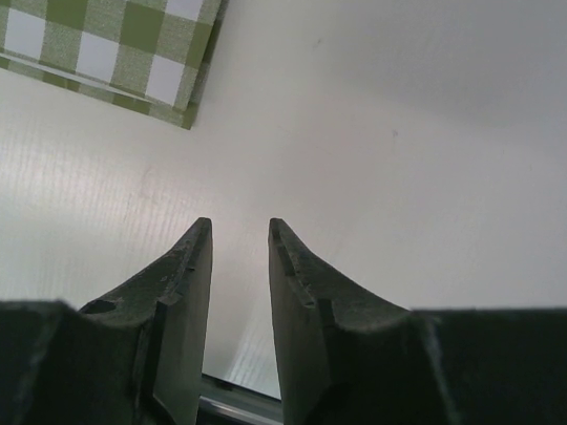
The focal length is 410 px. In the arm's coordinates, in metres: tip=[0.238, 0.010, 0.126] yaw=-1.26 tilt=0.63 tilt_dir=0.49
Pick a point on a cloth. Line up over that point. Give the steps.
Cloth: pixel (104, 14)
Going straight down, the gripper lands at: (262, 156)
Gap right in the picture ≈ -0.096 m
Gap up in the picture ≈ 0.086 m
Picture right, in the arm's axes = (cos(yaw), sin(yaw)) = (cos(-1.26), sin(-1.26)) = (0.306, -0.952)
Picture up, in the arm's axes = (-sin(yaw), cos(yaw)) = (0.952, 0.306)
Move = gap right * picture right + gap up * picture up = -0.096 * (0.306, -0.952) + 0.086 * (0.952, 0.306) = (0.052, 0.118) m
New position = tip + move = (0.238, 0.010) + (0.052, 0.118) = (0.290, 0.128) m
Distance to move = sqrt(0.052^2 + 0.118^2) = 0.129 m
Lined up already (within 0.02 m)? 0.129 >= 0.02, so no
